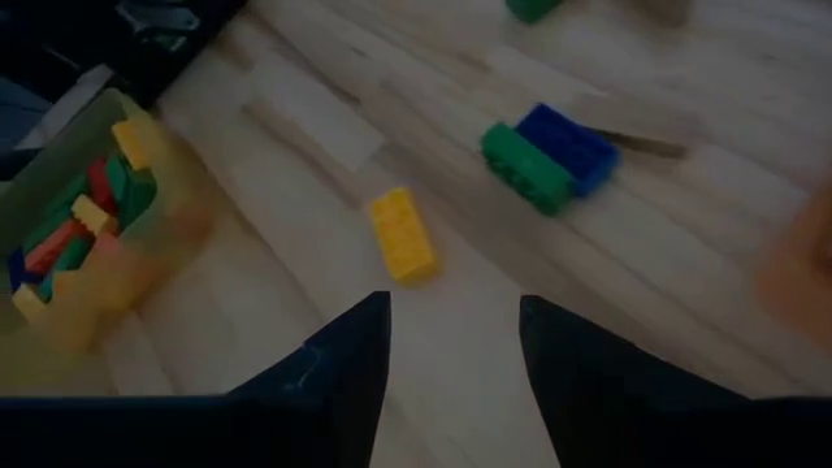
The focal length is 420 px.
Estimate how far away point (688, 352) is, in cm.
22.6
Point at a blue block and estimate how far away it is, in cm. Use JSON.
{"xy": [21, 277], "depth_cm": 42.2}
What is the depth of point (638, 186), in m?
0.266
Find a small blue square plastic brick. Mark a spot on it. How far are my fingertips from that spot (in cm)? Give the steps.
Where the fingertips would meet: at (461, 308), depth ≈ 10.9 cm
Small blue square plastic brick: at (570, 143), depth ≈ 26.4 cm
Ahead = object depth − fingertip depth = 26.4 − 10.9 = 15.5 cm
Right of the fingertips ≈ 8.3 cm
Down from the fingertips ≈ -7.7 cm
Straight-line distance = √(ahead² + right² + down²) = √(15.5² + 8.3² + (-7.7)²) = 19.2 cm
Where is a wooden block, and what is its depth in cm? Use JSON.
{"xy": [125, 134], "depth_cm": 41.0}
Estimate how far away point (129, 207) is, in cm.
38.3
